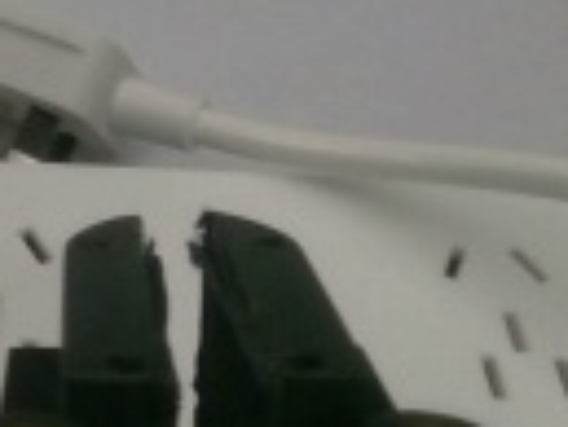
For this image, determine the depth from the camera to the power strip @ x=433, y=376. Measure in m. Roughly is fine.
0.16 meters
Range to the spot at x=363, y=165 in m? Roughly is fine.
0.18 meters
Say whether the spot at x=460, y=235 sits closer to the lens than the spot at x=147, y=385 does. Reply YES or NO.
NO
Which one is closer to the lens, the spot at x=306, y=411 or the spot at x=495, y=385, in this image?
the spot at x=306, y=411
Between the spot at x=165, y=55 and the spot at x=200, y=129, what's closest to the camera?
the spot at x=200, y=129
